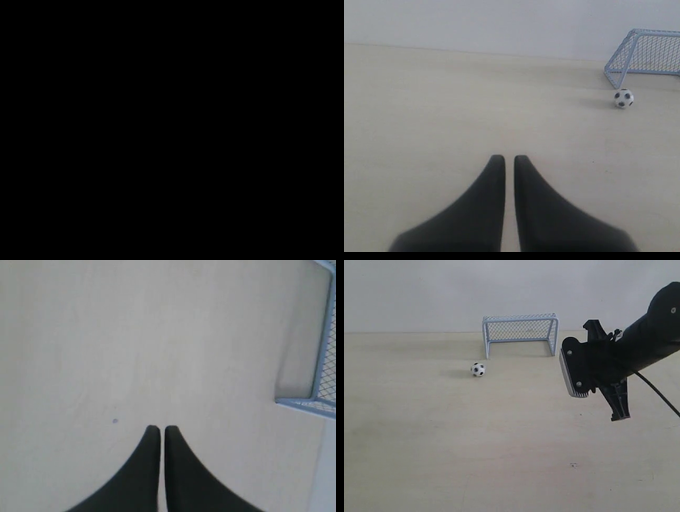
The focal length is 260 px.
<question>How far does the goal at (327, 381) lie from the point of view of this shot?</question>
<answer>38.9 centimetres</answer>
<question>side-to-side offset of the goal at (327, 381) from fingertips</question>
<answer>right by 24.3 centimetres</answer>
